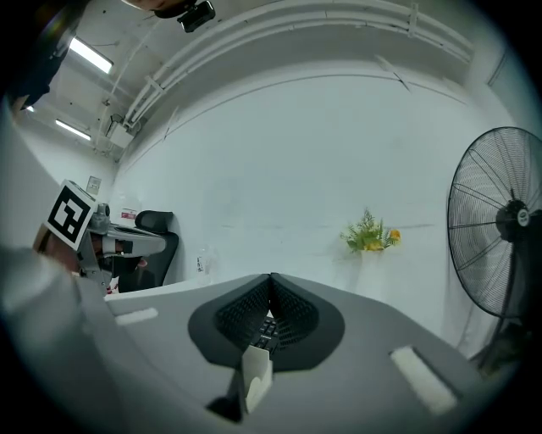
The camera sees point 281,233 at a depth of 0.52 m.
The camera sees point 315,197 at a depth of 0.50 m.
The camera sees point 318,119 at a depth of 0.56 m.
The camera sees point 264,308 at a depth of 0.10 m.
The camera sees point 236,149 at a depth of 0.69 m.
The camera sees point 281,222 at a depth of 0.53 m.
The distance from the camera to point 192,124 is 0.96 m.
